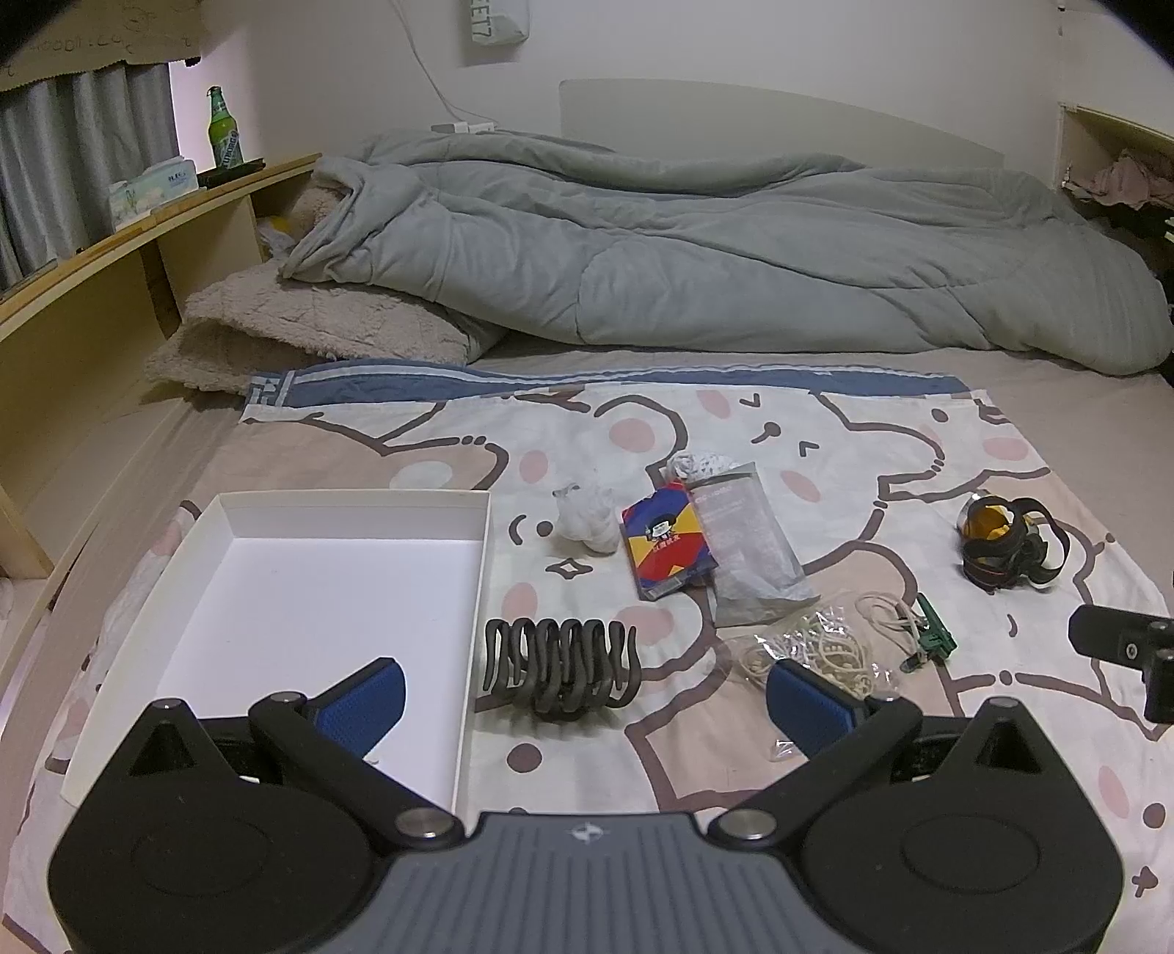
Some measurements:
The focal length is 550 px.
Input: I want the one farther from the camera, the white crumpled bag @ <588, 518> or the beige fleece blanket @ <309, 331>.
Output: the beige fleece blanket
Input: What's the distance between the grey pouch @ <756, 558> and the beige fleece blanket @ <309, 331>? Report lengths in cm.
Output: 59 cm
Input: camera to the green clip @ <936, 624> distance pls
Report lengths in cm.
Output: 34 cm
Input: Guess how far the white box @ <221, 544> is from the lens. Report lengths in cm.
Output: 44 cm
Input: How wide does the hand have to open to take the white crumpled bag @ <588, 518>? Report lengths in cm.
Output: 5 cm
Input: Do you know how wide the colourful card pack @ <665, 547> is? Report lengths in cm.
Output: 6 cm
